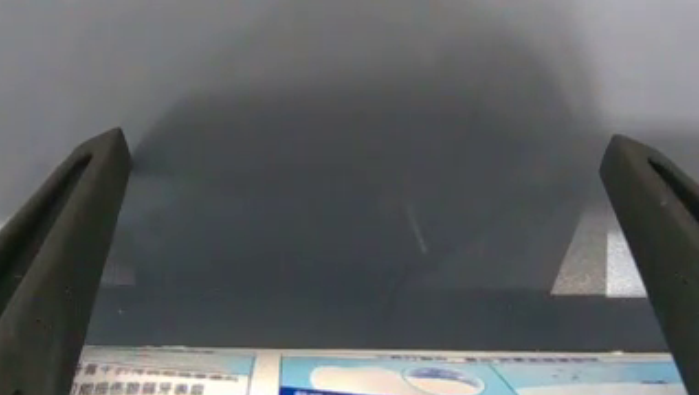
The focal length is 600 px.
<question>Distance of the spot at (331, 63) from the lens? I need it in inches. Roughly is fine. Return JSON.</question>
<answer>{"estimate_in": 5}</answer>
<question>depth from camera for the spot at (582, 151)
I need it in inches. Roughly is fine. Return JSON.</question>
<answer>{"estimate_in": 6}</answer>
<question>Does the gap between the lens and the spot at (622, 116) exceed 4 inches? Return JSON.</question>
<answer>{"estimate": true}</answer>
